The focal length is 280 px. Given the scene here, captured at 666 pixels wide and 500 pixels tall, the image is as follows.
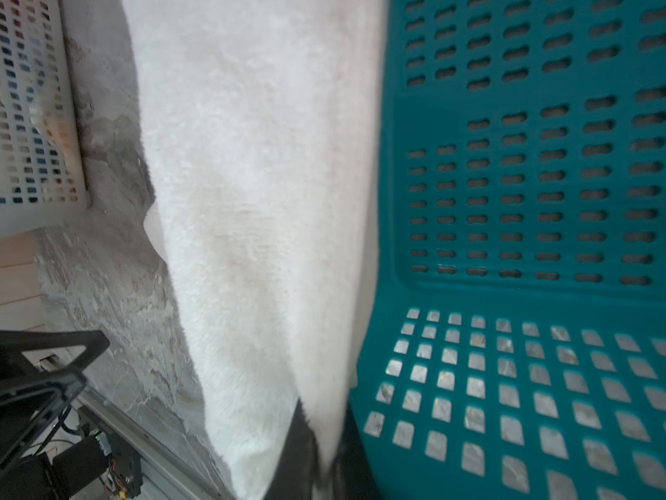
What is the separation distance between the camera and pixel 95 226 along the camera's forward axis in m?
0.373

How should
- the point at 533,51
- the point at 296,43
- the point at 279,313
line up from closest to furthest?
the point at 296,43 → the point at 279,313 → the point at 533,51

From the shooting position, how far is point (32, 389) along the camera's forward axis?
16.4 cm

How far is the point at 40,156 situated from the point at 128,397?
324 millimetres

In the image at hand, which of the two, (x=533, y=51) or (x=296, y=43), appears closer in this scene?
(x=296, y=43)

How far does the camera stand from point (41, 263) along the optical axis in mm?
501

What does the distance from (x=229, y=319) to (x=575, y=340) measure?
0.477 ft

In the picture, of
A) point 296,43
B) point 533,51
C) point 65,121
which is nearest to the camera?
point 296,43

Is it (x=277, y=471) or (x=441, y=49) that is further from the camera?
(x=441, y=49)

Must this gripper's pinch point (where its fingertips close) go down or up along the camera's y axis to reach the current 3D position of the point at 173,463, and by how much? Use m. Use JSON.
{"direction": "down", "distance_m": 0.232}

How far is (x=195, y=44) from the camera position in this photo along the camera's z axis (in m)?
0.069

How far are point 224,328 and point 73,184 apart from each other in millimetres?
403

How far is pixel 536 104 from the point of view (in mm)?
132

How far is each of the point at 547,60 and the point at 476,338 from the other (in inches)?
4.80

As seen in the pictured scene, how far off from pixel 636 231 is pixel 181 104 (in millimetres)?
183

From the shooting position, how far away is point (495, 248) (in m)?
0.154

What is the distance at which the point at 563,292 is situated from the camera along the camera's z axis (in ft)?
0.466

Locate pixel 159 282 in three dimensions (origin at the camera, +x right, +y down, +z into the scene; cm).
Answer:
(-20.1, 3.5, 31.5)

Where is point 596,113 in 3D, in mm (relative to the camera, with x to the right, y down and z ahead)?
(112, -54, 123)

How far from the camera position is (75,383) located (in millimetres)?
175

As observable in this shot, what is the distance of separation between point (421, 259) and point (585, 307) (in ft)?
0.250

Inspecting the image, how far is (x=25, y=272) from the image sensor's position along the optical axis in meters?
0.567

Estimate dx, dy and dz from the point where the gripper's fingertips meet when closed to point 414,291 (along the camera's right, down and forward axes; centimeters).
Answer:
(5.5, -2.5, 7.9)

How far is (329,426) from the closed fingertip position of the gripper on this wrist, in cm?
2.4

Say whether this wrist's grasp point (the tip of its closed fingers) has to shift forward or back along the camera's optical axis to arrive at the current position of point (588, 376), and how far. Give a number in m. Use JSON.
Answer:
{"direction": "forward", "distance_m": 0.020}

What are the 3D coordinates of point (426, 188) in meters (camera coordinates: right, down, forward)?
(0.053, -0.033, 0.162)

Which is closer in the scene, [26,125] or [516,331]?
[516,331]
